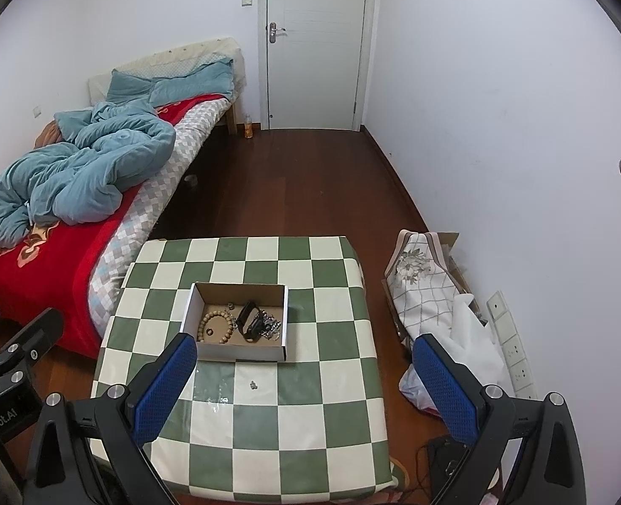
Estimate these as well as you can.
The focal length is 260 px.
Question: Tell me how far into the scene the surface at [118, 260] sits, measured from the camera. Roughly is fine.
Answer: The surface at [118, 260] sits 57 centimeters from the camera.

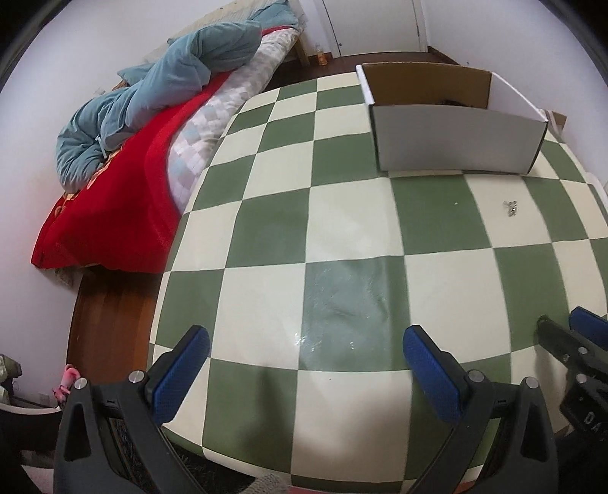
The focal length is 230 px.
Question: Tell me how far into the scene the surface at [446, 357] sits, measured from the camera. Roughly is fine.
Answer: The surface at [446, 357] sits 8 centimeters from the camera.

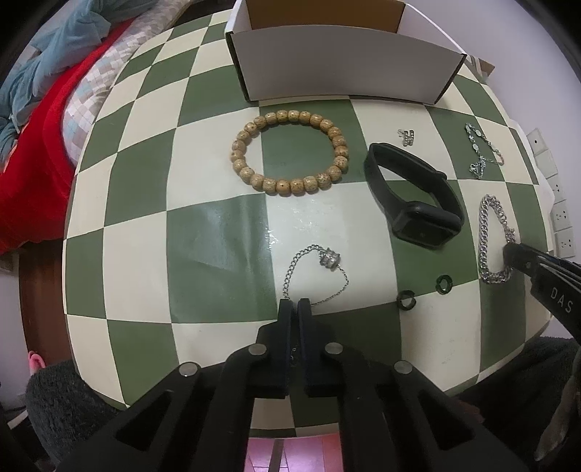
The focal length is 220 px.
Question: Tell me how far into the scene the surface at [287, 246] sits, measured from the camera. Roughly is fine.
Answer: The surface at [287, 246] sits 14 centimeters from the camera.

